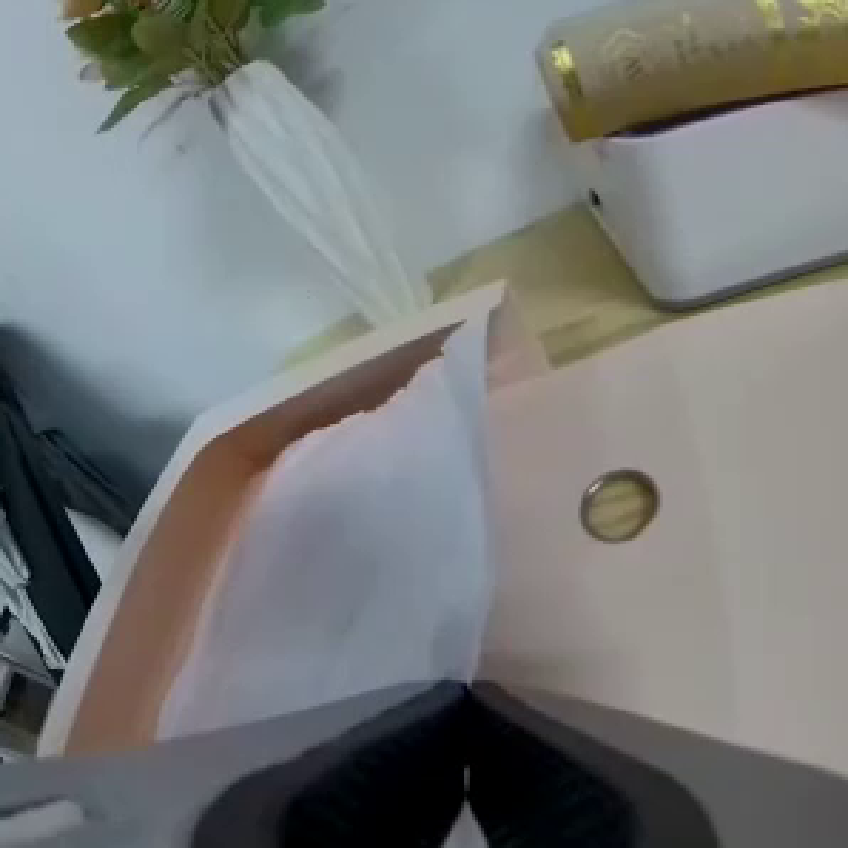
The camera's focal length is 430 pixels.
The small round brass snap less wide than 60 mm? Yes
